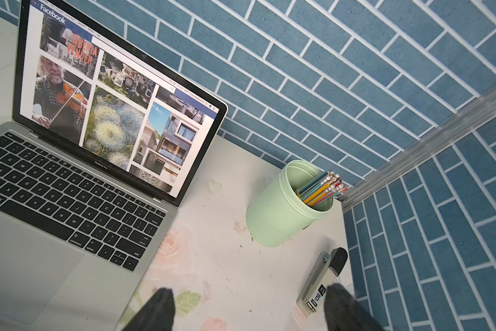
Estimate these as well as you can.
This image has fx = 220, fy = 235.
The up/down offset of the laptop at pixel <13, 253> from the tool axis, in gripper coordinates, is 13.2 centimetres down.
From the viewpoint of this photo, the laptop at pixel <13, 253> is 28.5 centimetres away.
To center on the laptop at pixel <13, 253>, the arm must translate left.
